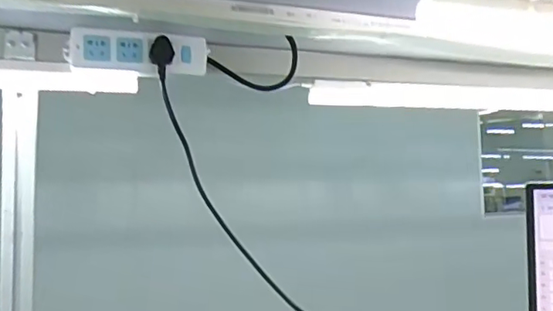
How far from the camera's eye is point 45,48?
0.76m

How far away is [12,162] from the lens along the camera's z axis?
2.448 ft

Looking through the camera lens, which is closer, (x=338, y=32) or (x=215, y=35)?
(x=338, y=32)

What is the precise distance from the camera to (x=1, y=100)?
74.6cm

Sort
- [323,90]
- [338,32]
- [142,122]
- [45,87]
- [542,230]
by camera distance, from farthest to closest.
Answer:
[142,122]
[323,90]
[45,87]
[338,32]
[542,230]

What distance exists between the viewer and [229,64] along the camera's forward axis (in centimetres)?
81.2

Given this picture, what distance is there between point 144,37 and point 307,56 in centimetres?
25.3

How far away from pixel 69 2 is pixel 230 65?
0.854ft

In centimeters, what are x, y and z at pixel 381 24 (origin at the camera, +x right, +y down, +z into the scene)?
(13.4, -16.7, 71.4)

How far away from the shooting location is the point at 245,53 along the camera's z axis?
0.82 m

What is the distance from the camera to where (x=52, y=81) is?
790 mm

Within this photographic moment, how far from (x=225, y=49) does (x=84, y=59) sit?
0.20 metres

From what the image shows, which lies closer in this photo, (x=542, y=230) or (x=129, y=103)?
(x=542, y=230)

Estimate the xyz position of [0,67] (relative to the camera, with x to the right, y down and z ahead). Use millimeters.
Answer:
(-364, -115, 739)

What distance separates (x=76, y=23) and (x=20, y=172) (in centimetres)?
21.1

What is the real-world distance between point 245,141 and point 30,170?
2.000 feet

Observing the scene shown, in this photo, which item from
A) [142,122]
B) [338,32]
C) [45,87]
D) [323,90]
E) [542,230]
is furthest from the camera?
[142,122]

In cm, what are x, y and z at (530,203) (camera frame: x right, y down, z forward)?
(21.4, 4.0, 47.1)

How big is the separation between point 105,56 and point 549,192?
558mm

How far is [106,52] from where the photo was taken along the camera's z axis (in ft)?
2.45

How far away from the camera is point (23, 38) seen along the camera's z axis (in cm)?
74.1

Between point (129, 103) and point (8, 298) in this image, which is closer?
point (8, 298)

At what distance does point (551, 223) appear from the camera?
0.46 meters
